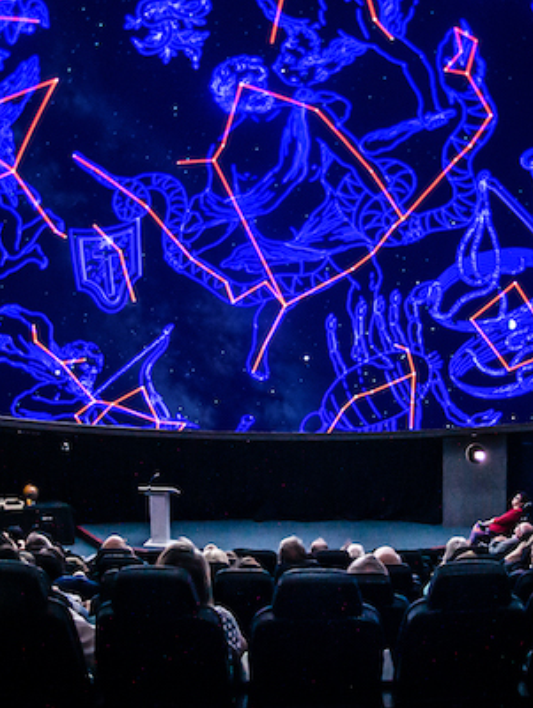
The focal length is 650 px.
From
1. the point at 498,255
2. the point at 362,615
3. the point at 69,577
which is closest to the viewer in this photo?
the point at 362,615

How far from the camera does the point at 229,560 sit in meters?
5.69

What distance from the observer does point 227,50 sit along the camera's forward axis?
1120 centimetres

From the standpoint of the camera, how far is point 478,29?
1053 cm

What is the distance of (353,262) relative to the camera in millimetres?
11503

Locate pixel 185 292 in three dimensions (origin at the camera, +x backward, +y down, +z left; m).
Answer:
(-11.72, -1.07, 1.43)

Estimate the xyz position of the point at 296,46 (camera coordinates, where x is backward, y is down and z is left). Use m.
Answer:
(-11.03, -5.09, -0.52)

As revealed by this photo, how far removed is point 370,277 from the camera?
11534mm

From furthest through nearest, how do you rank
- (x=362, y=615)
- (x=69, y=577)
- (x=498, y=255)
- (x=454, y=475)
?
1. (x=454, y=475)
2. (x=498, y=255)
3. (x=69, y=577)
4. (x=362, y=615)

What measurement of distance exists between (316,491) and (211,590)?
12.2 meters

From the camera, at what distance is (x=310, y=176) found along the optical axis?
37.4 ft

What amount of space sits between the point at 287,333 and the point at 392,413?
237 centimetres

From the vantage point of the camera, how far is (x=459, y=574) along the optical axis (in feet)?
9.01

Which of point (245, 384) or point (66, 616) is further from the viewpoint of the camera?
point (245, 384)

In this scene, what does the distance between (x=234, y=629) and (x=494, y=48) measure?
10393 millimetres

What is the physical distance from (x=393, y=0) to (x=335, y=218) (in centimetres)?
349

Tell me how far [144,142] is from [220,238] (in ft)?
6.88

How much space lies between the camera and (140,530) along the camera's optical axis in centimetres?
1445

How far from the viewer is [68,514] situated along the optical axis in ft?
42.8

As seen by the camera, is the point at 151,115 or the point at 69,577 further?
the point at 151,115

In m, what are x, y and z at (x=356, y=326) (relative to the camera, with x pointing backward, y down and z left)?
(-11.63, -0.48, -1.63)

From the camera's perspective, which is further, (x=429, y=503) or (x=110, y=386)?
(x=429, y=503)

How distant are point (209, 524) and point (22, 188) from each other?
8213 mm
